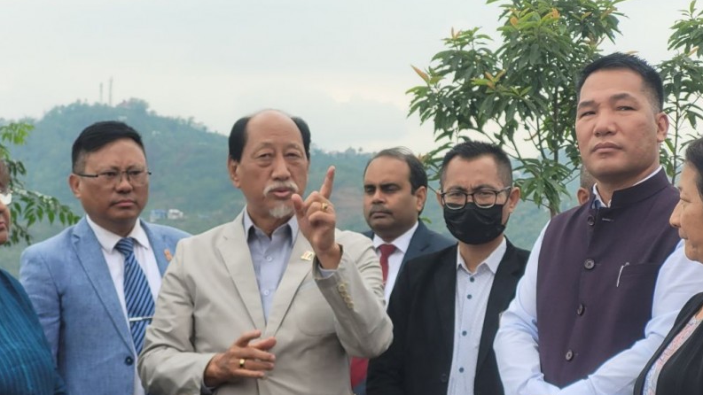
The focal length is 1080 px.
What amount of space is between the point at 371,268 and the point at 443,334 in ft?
2.10

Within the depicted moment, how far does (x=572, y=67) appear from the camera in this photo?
6.89 metres

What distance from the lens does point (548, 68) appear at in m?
6.86

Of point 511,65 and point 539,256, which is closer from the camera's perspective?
point 539,256

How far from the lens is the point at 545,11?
7.02m

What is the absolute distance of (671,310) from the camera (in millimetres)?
3714

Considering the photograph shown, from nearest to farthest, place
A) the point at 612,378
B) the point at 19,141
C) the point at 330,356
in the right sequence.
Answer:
1. the point at 612,378
2. the point at 330,356
3. the point at 19,141

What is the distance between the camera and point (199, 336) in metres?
4.42

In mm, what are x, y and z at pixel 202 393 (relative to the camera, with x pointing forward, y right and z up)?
(4259, -588, -775)

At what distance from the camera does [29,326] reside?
14.5ft

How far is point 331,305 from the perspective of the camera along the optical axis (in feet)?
13.3

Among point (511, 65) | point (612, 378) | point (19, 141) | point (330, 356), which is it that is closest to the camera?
point (612, 378)

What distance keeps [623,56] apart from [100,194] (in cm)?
245

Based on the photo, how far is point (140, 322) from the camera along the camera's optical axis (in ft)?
16.2

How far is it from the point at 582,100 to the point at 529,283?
0.76m

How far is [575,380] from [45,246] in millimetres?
2527

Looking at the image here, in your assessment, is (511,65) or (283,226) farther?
(511,65)

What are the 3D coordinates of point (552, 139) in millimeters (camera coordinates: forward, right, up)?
(7193, 1338, 386)

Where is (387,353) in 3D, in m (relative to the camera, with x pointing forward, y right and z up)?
(4.99, 0.17, -0.72)

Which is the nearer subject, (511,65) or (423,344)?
(423,344)

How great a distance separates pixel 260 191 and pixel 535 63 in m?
2.82

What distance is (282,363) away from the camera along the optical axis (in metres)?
4.27

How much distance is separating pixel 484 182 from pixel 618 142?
111 centimetres
